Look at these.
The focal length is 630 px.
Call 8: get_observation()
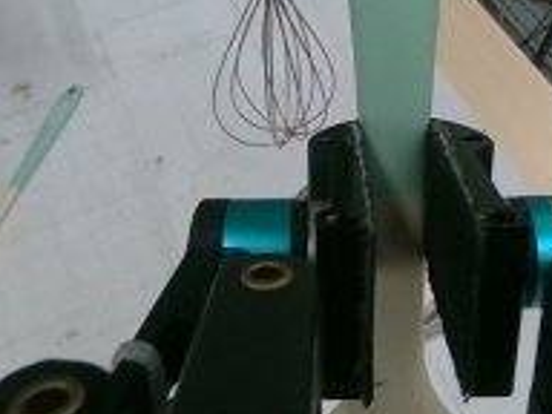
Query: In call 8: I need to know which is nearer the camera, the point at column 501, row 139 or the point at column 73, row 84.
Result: The point at column 501, row 139.
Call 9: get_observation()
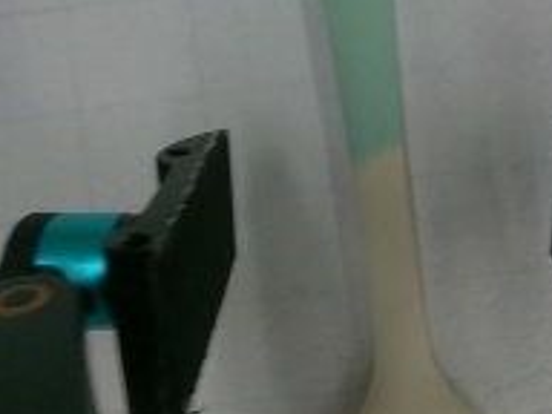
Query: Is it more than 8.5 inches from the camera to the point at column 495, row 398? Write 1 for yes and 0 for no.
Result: 0
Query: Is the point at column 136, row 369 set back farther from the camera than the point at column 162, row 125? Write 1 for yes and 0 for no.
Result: 0
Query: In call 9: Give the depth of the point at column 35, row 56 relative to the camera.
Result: About 4.7 inches.
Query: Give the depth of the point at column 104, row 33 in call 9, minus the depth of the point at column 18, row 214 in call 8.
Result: -15.0 inches.
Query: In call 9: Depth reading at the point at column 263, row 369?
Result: About 4.9 inches.
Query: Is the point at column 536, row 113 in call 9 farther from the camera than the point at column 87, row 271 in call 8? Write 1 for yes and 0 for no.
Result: 0
